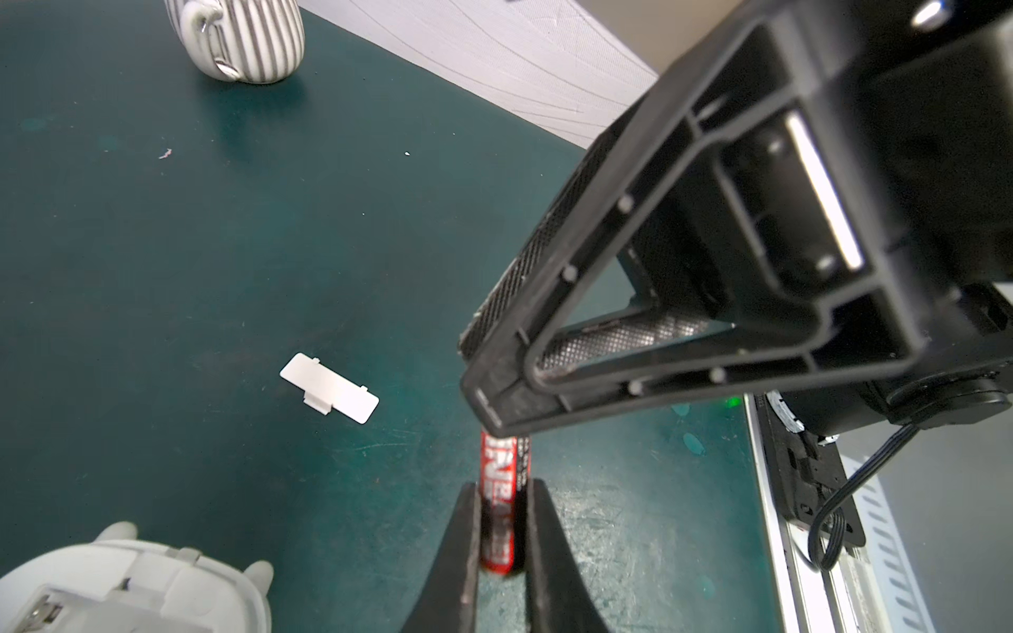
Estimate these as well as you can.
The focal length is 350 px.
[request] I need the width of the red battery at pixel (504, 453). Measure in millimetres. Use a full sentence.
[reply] Width-wise, the red battery at pixel (504, 453) comes in at 11 mm.
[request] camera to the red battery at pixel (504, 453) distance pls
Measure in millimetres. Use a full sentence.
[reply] The depth of the red battery at pixel (504, 453) is 87 mm.
